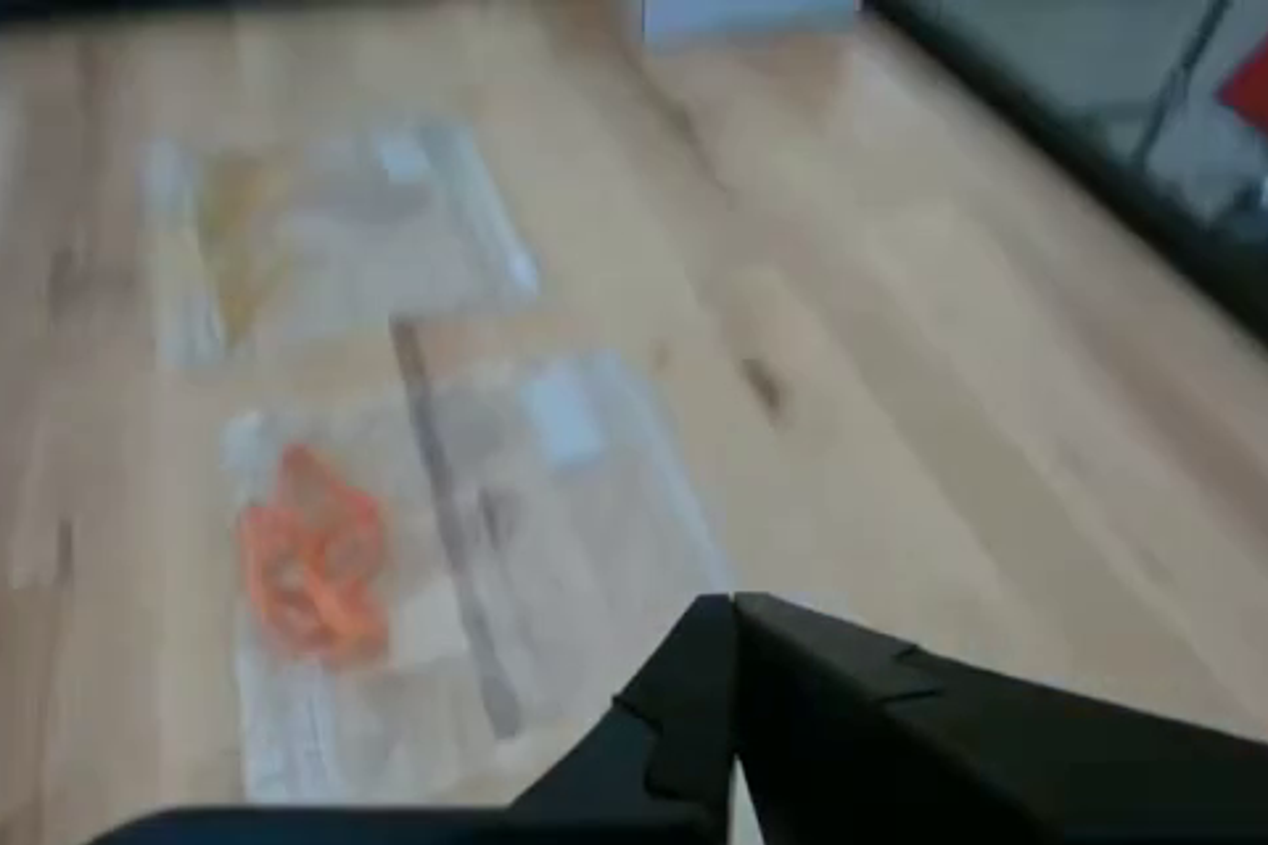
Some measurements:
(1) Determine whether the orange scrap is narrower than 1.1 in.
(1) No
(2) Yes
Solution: 1
